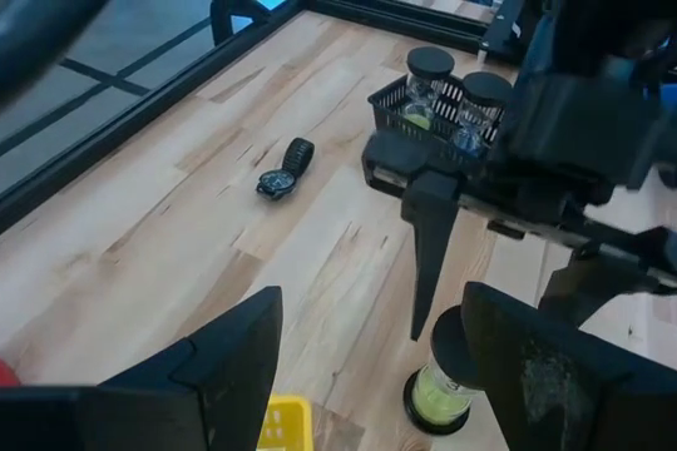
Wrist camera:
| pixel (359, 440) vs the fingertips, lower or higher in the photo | lower |
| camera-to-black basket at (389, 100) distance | 44 cm |
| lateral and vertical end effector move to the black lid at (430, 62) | right 8 cm; up 7 cm |
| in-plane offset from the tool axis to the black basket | right 4 cm; up 4 cm |
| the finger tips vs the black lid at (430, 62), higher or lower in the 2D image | lower |
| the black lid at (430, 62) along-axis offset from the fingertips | 33 cm |
